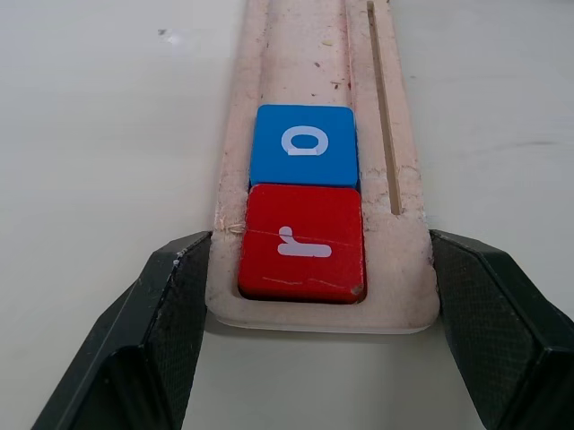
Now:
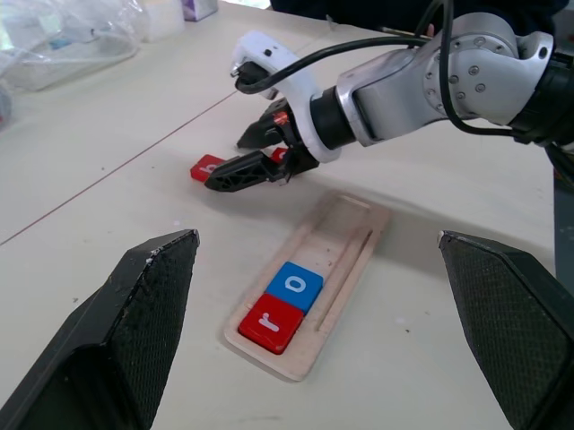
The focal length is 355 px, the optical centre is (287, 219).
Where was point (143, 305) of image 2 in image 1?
on the gripper
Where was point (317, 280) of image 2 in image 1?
moved
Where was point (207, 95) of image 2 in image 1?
out of view
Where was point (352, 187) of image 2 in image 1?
out of view
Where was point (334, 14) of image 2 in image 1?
out of view
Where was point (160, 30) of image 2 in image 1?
out of view
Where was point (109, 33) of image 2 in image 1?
out of view
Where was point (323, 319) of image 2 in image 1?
moved
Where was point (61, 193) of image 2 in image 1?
out of view
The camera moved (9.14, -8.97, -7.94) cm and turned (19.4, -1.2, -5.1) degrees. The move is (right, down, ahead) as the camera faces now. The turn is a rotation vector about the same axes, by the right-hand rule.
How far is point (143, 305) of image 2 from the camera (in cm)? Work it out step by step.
In image 1: it moves with the camera, so can't triangulate
Estimated depth: about 6.7 cm
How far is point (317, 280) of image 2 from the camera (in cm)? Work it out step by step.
In image 1: it moved, so can't triangulate
Estimated depth: about 24.2 cm
